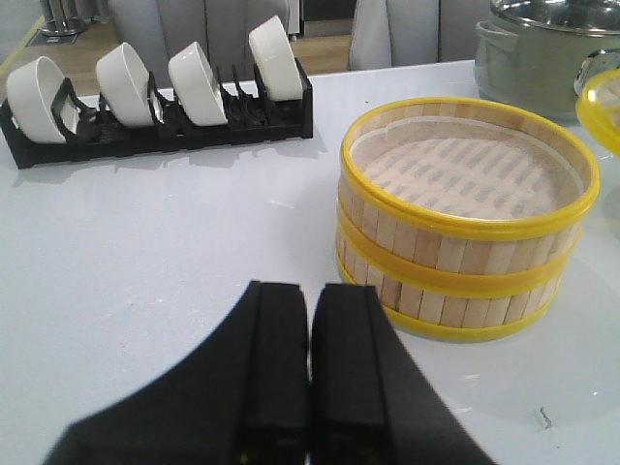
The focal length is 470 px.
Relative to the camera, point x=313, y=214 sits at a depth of 55.7 centimetres.
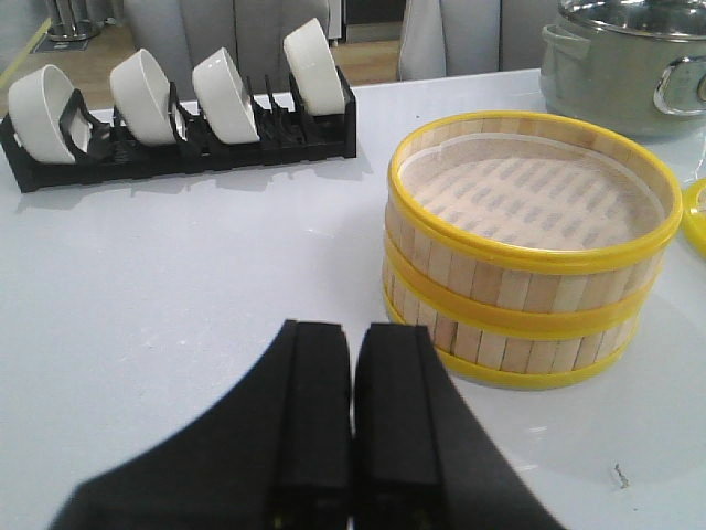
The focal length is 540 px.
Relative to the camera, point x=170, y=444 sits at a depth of 7.3 centimetres.
